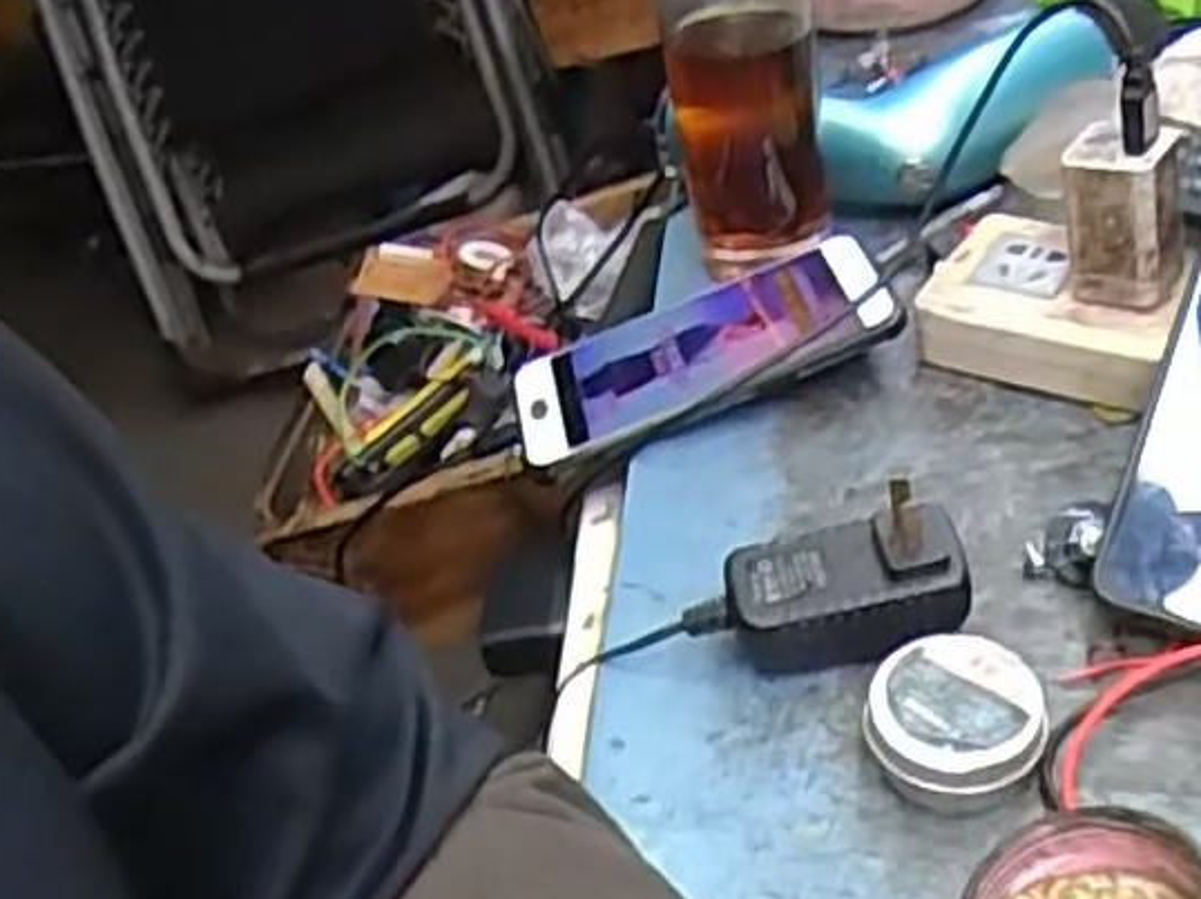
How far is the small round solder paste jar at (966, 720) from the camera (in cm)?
40.5
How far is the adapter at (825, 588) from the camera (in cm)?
43.7
